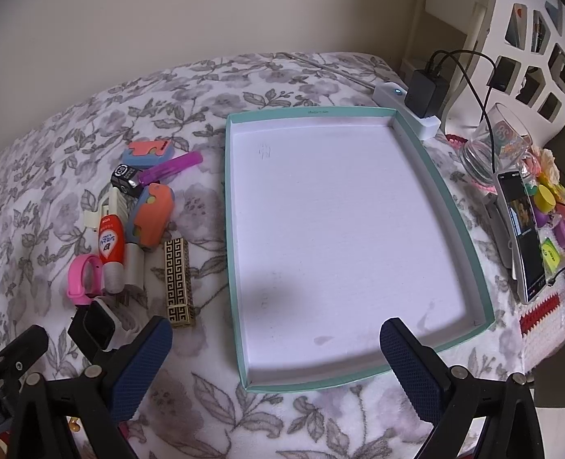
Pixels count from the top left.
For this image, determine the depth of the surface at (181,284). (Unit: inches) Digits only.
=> 7.8
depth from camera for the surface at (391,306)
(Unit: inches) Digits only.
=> 7.9
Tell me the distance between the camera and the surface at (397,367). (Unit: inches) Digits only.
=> 3.3
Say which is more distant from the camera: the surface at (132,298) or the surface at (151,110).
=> surface at (151,110)
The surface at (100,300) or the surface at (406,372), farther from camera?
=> surface at (100,300)
